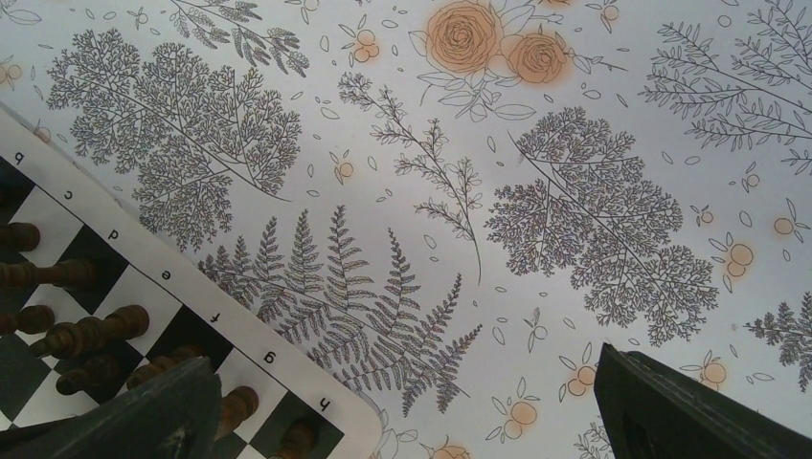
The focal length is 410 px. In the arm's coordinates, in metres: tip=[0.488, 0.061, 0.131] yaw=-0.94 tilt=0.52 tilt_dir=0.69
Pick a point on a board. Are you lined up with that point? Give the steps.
Board: at (55, 200)
Spot straight below the gripper: (426, 315)
Error right in the image: about -0.210 m
Error up in the image: about 0.063 m
Image right, in the arm's axes = (cos(yaw), sin(yaw)) = (cos(-0.94), sin(-0.94)) = (0.590, -0.808)
Image up, in the arm's axes = (-sin(yaw), cos(yaw)) = (0.808, 0.590)
Move = error right * image right + error up * image up = -0.210 * (0.590, -0.808) + 0.063 * (0.808, 0.590) = (-0.073, 0.207) m
New position = tip + move = (0.488, 0.061) + (-0.073, 0.207) = (0.415, 0.268) m
Distance to move = sqrt((-0.073)^2 + 0.207^2) = 0.219 m
Lined up (within 0.02 m)? 0.219 >= 0.02, so no
